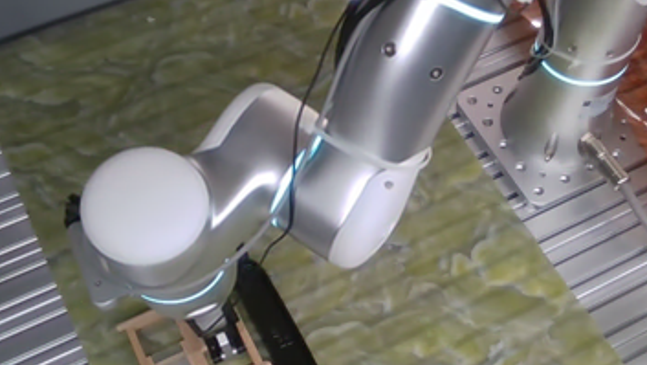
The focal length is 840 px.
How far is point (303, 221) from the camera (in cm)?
68.1
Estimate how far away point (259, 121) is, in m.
0.677
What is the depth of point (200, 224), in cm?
63.3
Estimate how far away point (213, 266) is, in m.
0.717
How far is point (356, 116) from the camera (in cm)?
63.6
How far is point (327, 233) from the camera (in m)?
0.677
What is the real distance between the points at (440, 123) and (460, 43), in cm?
7.2
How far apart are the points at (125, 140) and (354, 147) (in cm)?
16.9
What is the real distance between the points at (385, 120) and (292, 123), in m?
0.092
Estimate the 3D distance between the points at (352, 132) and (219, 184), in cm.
11.0
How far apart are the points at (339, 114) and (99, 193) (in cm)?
18.6
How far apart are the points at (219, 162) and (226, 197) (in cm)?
2.9
